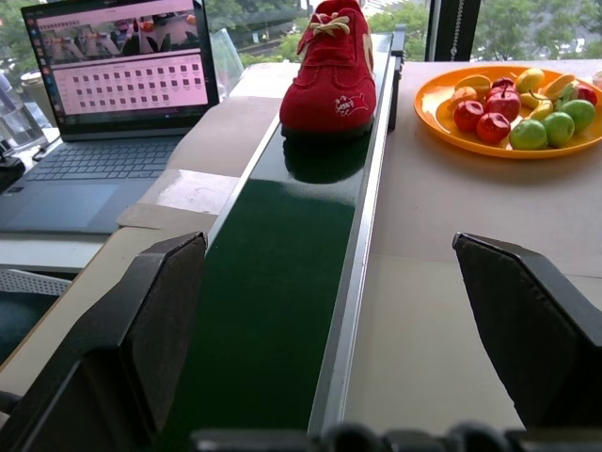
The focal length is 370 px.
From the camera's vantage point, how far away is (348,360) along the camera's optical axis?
146mm

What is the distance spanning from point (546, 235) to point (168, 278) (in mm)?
284

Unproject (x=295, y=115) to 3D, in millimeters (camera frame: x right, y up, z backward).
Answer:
(-4, 86, -282)

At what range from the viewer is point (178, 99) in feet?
1.914

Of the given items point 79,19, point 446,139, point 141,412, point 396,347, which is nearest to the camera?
point 141,412

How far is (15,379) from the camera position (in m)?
0.227

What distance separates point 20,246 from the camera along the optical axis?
45.6 centimetres

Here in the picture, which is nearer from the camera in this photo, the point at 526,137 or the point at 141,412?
the point at 141,412

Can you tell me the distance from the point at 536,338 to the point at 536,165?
1.065 feet

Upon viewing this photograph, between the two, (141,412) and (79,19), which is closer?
(141,412)

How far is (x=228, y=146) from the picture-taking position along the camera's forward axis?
0.426 meters

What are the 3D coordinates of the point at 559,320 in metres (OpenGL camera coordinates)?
(0.045, -0.016, -0.063)

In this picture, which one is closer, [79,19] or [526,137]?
[526,137]

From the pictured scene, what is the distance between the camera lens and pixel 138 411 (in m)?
0.063

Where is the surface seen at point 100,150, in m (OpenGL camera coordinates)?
(-0.342, 0.133, -0.627)

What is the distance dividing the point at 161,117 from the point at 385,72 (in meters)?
0.398

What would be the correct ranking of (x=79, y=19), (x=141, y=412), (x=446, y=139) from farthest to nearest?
(x=79, y=19), (x=446, y=139), (x=141, y=412)

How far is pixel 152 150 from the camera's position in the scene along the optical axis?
605 mm

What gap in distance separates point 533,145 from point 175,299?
36.5 cm

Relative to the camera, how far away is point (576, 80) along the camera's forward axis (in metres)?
0.376

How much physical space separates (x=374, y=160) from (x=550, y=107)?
244 millimetres

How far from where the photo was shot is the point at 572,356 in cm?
6.0

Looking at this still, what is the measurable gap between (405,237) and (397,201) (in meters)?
0.045
